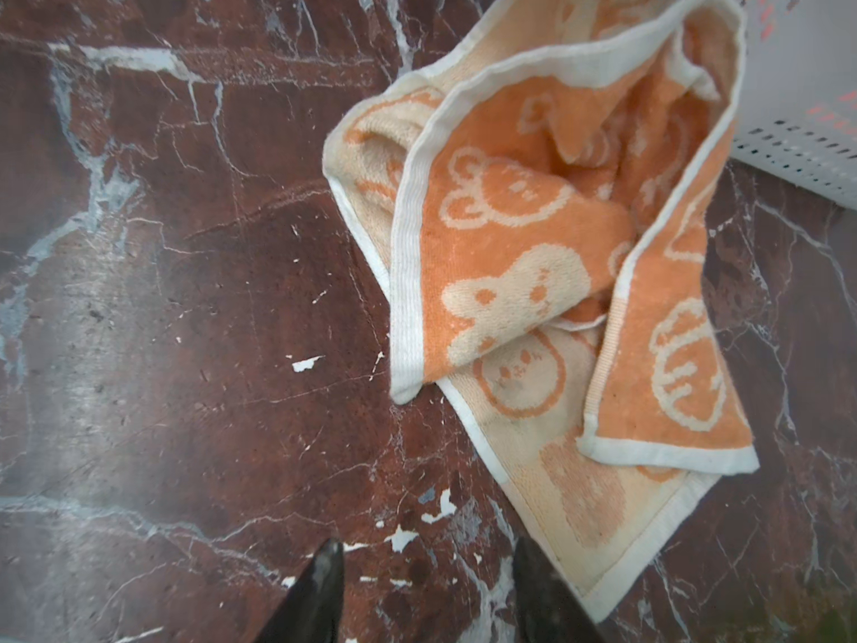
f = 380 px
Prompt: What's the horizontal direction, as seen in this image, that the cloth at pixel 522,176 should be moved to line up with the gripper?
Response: Left

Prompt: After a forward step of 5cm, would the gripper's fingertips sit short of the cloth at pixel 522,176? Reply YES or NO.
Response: YES

